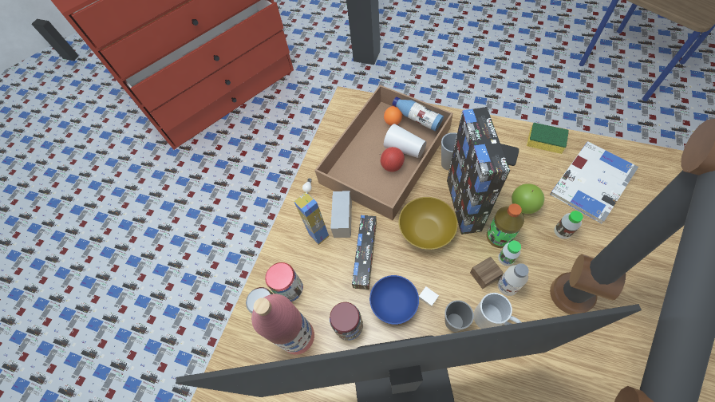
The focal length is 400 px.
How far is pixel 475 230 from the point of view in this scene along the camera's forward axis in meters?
1.086

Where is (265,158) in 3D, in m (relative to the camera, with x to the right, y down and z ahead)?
(-0.498, -0.231, 2.140)

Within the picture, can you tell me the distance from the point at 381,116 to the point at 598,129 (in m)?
1.378

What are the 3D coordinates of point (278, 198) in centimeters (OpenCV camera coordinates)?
(-40.4, -1.4, 201.2)

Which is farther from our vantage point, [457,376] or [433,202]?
[433,202]

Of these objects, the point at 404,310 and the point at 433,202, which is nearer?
the point at 404,310

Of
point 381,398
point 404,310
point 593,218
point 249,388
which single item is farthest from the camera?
point 593,218

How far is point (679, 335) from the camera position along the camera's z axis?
508 mm

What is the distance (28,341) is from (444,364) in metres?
1.937

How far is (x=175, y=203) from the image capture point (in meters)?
2.047

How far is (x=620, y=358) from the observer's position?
922 millimetres

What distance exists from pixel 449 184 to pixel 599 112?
1.452m

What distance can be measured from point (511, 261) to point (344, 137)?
598 mm

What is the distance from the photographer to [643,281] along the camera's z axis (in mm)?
1001

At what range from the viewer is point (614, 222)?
42.66 inches

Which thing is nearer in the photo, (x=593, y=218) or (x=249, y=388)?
(x=249, y=388)

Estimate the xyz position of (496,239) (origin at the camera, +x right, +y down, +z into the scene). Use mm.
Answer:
(366, 102, 1041)

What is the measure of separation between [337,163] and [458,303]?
563 mm

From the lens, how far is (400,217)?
1089mm

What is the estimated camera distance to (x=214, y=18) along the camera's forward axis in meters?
1.874

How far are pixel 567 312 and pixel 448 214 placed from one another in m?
0.377

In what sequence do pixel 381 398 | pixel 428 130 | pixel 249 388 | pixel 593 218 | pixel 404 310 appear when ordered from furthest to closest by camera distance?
1. pixel 428 130
2. pixel 593 218
3. pixel 404 310
4. pixel 381 398
5. pixel 249 388

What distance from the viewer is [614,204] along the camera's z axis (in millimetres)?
1091
